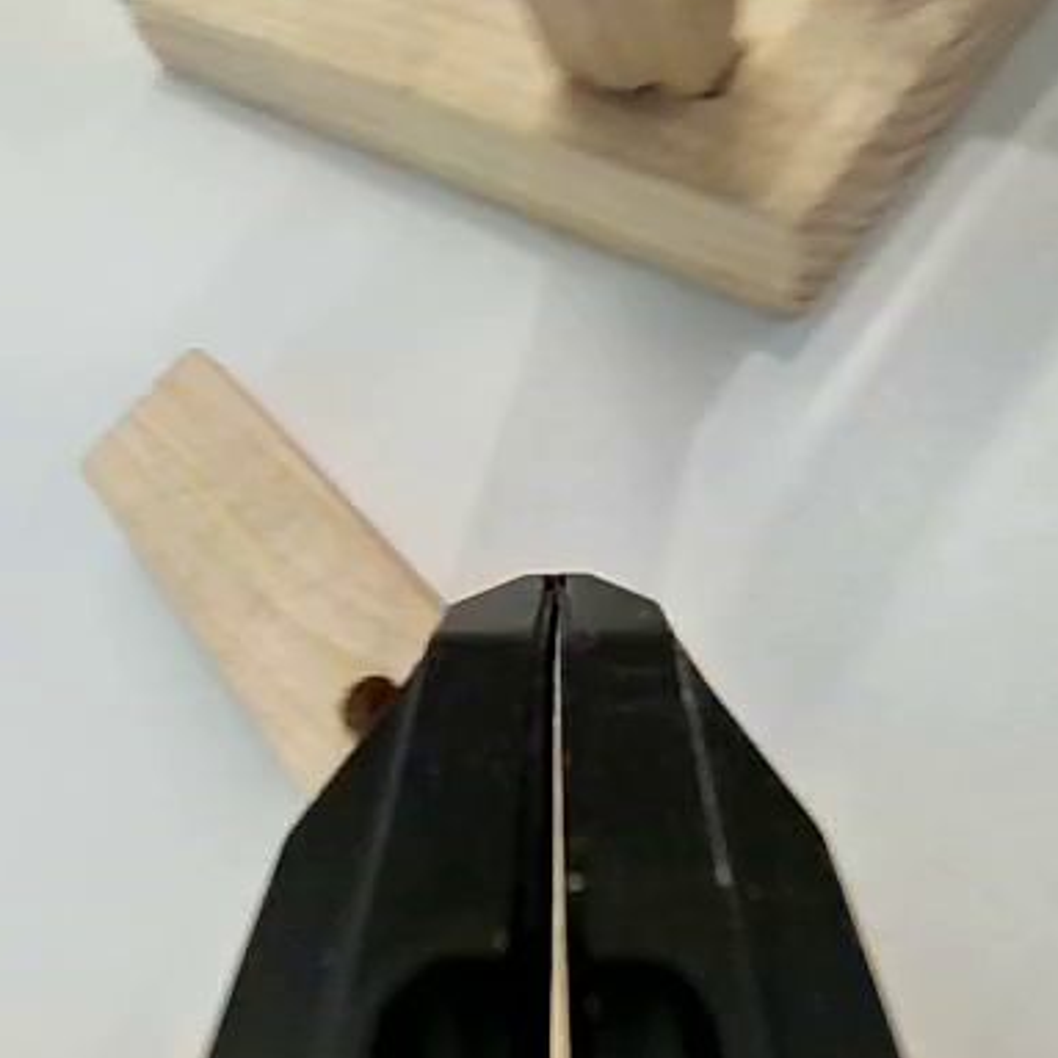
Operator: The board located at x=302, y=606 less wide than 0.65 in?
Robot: no
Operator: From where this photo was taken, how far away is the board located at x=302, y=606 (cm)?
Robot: approx. 14.8 cm
